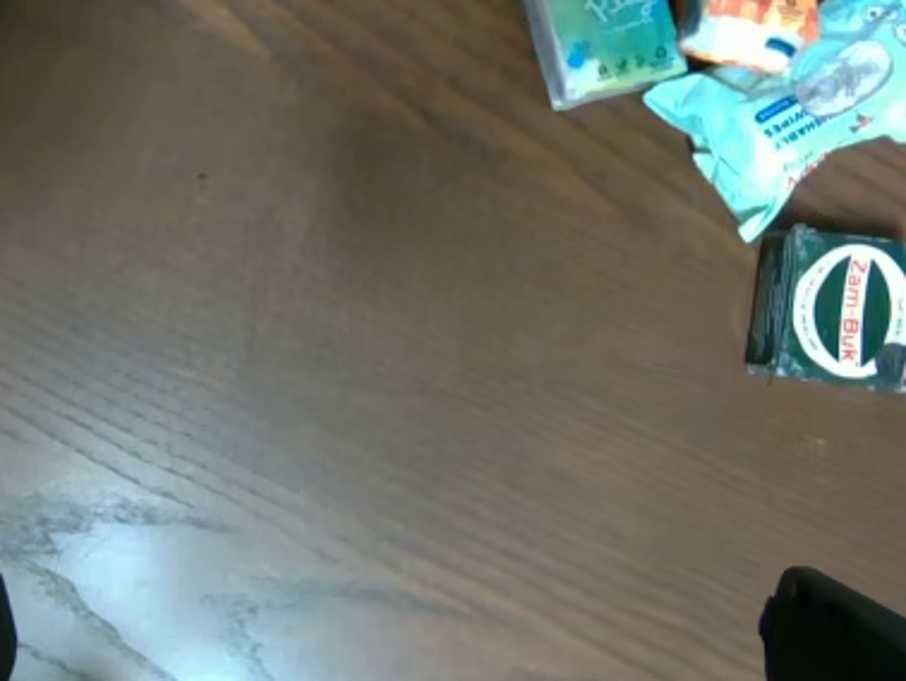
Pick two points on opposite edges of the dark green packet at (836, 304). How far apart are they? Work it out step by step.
Real size ≈ 6.1 cm
Edge pixels: (826, 380), (846, 235)
Size in the image = sqrt((846 - 826)^2 + (380 - 235)^2) = 146 px
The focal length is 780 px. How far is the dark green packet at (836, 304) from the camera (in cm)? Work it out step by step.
Distance = focal length * real size / size in the image = 780 * 6.1 / 146 = 32.6 cm
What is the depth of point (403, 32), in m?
0.32
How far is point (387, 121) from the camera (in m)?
0.32
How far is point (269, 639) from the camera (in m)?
0.32
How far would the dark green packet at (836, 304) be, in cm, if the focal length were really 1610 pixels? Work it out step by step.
Distance = focal length * real size / size in the image = 1610 * 6.1 / 146 = 67.3 cm
